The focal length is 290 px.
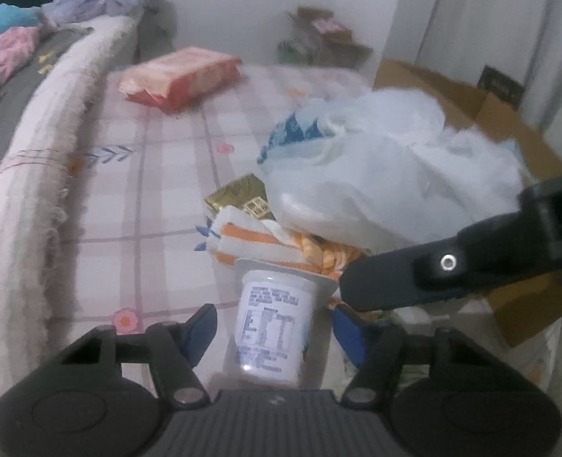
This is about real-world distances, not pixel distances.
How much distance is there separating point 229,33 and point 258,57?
0.868 feet

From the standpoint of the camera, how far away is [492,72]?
840 mm

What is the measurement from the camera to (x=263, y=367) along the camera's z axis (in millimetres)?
135

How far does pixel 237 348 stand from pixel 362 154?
0.137m

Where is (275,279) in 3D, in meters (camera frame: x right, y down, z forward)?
(-0.003, 0.029, 0.163)

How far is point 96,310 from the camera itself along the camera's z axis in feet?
0.569

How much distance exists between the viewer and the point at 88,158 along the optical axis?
275 mm

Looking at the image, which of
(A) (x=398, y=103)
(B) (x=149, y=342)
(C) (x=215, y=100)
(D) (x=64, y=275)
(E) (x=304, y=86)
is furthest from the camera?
(E) (x=304, y=86)

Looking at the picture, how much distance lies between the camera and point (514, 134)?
0.377 m

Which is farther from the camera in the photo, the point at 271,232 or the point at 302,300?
the point at 271,232

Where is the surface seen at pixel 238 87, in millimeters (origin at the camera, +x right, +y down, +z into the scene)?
(-70, -236, 446)

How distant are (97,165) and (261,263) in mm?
238

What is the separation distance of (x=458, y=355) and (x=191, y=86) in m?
0.428

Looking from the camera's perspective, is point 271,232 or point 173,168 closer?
point 271,232

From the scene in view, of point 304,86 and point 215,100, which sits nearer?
point 215,100

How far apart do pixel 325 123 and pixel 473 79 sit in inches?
57.62

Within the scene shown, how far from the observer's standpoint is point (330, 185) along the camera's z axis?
0.171m

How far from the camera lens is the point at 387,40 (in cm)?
129.0

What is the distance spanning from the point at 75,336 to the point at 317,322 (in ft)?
0.578

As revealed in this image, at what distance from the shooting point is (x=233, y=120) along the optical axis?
37.0cm

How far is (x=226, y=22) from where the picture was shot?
4.749 feet

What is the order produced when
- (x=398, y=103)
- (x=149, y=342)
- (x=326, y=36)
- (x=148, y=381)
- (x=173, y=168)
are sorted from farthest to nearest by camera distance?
(x=326, y=36) → (x=173, y=168) → (x=398, y=103) → (x=148, y=381) → (x=149, y=342)

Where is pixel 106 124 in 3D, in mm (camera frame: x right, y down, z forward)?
(-234, -143, 324)
